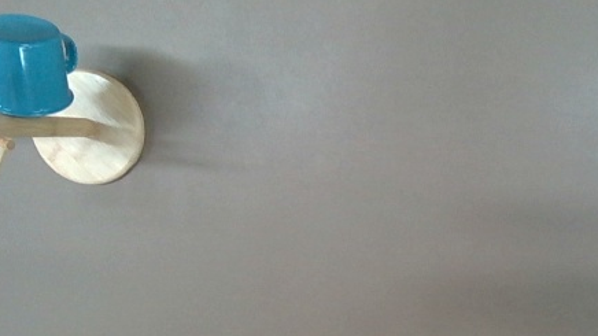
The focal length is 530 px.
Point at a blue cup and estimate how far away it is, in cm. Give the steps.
Location: (26, 56)
Endpoints: (27, 15), (27, 115)
Size in the image = 115 - 15 = 100 px
Physical size ≈ 8.9 cm
Distance from the camera = focal length × physical size / size in the image = 530 × 8.9 / 100 = 47.2 cm
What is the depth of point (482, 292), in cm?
64.6
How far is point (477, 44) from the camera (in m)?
0.594
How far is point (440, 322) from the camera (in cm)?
65.4
